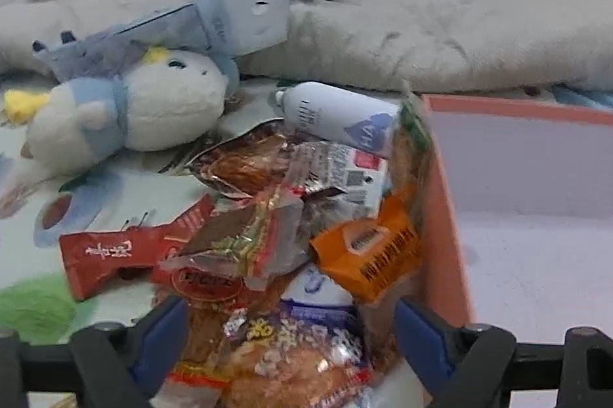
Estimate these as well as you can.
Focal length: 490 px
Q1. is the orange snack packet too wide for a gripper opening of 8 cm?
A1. No

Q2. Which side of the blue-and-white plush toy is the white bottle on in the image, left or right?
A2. Right

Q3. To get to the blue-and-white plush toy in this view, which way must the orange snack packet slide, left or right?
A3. Left

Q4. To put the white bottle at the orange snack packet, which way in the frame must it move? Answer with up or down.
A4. Down

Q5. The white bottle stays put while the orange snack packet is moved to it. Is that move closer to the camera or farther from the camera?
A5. Farther

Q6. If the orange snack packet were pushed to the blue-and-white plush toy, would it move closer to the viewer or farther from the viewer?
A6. Farther

